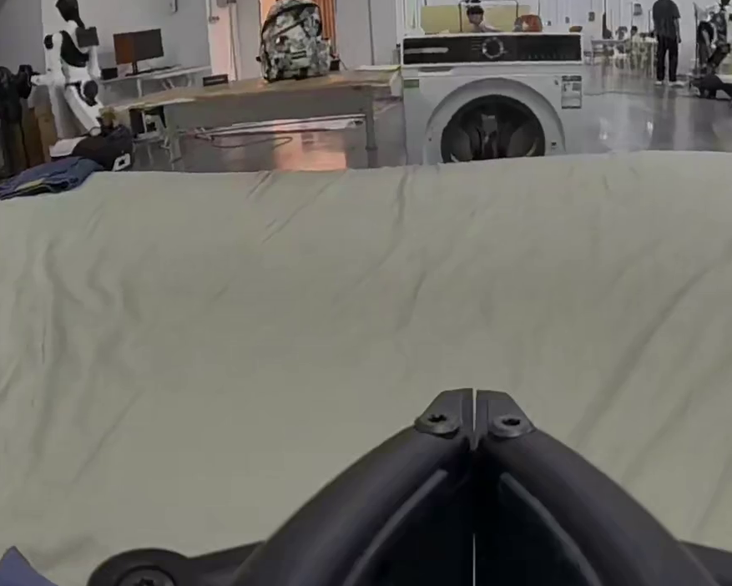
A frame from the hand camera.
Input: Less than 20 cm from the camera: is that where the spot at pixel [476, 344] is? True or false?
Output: False.
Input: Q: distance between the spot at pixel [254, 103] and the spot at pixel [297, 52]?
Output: Somewhere around 21.5 cm.
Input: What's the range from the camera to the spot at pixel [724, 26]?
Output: I'd estimate 424.3 cm.
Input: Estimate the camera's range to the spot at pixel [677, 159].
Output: Estimated at 81.1 cm.
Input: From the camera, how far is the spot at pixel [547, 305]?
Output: About 45.7 cm from the camera.
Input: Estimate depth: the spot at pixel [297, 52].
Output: Around 137.2 cm.
